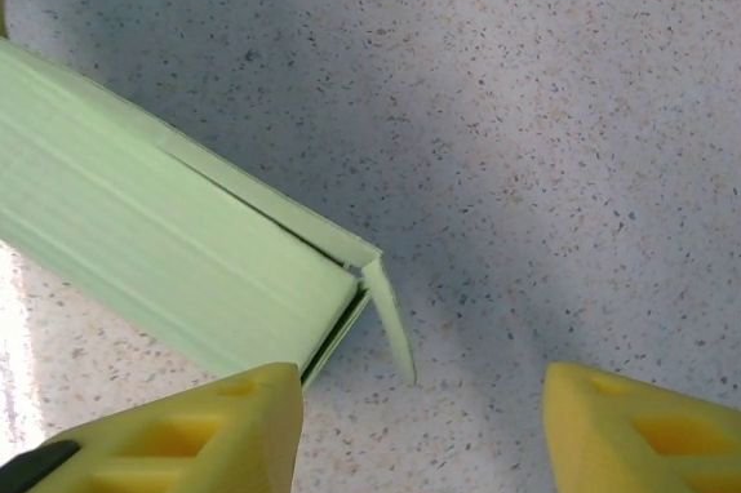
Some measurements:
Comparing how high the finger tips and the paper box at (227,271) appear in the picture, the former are lower.
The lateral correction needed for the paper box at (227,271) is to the left.
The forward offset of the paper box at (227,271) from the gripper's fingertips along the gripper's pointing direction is 4.1 cm.
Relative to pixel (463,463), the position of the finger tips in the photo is higher.
